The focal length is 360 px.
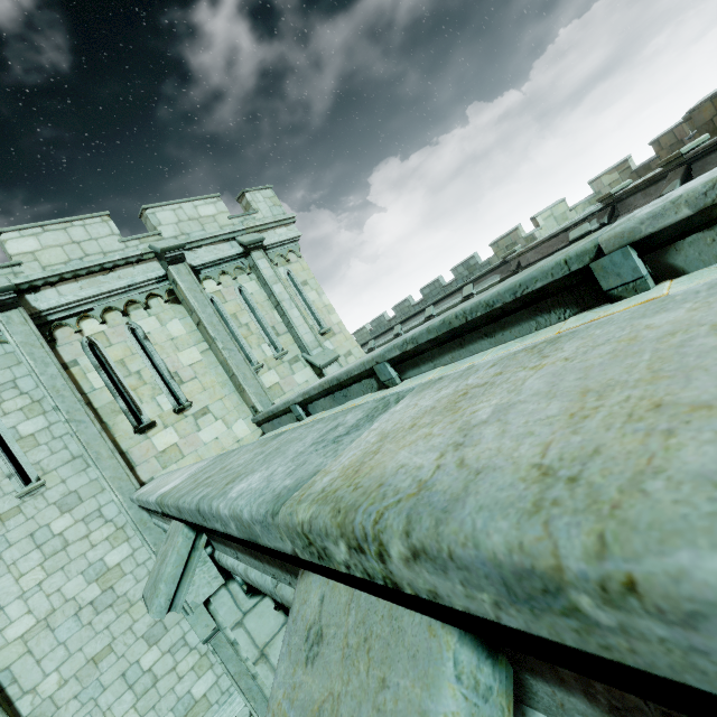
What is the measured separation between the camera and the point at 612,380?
63 centimetres

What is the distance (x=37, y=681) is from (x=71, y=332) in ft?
22.3

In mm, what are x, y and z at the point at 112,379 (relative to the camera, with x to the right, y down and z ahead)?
(-7749, 653, 11297)

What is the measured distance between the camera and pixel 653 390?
537mm

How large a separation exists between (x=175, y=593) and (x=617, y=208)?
18.8 meters

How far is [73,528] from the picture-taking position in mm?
7387

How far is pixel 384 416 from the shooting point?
4.40 ft

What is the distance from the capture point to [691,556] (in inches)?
12.1

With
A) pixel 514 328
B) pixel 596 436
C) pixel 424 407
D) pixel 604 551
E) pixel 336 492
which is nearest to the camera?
pixel 604 551

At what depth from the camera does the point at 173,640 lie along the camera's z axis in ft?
24.8

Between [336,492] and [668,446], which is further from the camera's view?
[336,492]

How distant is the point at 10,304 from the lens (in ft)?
24.3

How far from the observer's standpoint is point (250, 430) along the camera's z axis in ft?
32.7

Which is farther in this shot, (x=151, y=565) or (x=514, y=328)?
(x=151, y=565)

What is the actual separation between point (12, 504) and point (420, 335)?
8582 mm

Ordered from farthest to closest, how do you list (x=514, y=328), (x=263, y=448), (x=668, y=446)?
(x=514, y=328) → (x=263, y=448) → (x=668, y=446)

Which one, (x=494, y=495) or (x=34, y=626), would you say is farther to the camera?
(x=34, y=626)

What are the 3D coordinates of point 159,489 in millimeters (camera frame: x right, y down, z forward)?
(-2466, 1618, 4445)

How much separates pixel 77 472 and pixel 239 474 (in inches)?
318

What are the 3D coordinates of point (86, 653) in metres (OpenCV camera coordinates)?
(-5.20, 5.65, 6.86)

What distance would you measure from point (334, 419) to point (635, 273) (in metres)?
2.76

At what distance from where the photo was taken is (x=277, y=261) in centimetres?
1223

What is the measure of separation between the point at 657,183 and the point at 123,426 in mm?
18177
